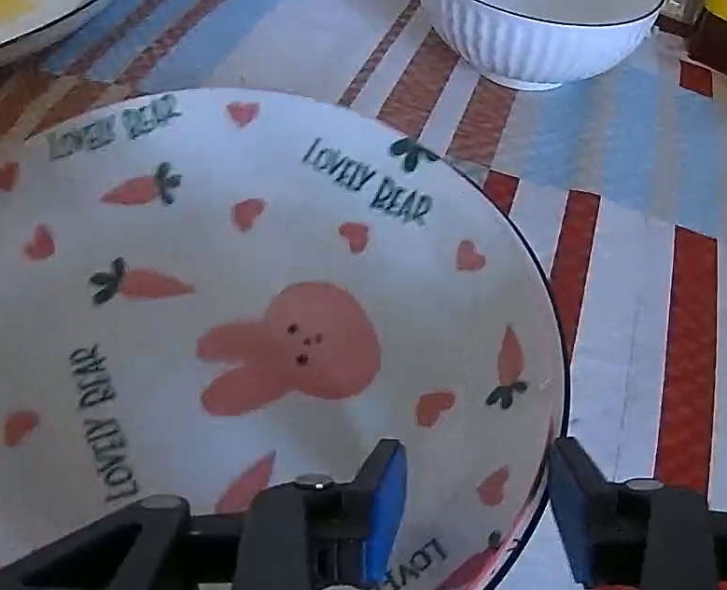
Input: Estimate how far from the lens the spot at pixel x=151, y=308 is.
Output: around 20.5 cm
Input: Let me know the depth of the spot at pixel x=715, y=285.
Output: around 25.1 cm
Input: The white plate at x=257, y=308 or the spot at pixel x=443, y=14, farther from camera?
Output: the spot at pixel x=443, y=14
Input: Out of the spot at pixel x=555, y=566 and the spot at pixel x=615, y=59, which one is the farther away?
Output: the spot at pixel x=615, y=59
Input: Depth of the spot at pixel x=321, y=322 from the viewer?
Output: around 20.6 cm
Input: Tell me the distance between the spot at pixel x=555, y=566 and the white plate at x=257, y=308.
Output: around 11.6 cm
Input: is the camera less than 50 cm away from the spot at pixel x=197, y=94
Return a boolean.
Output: true
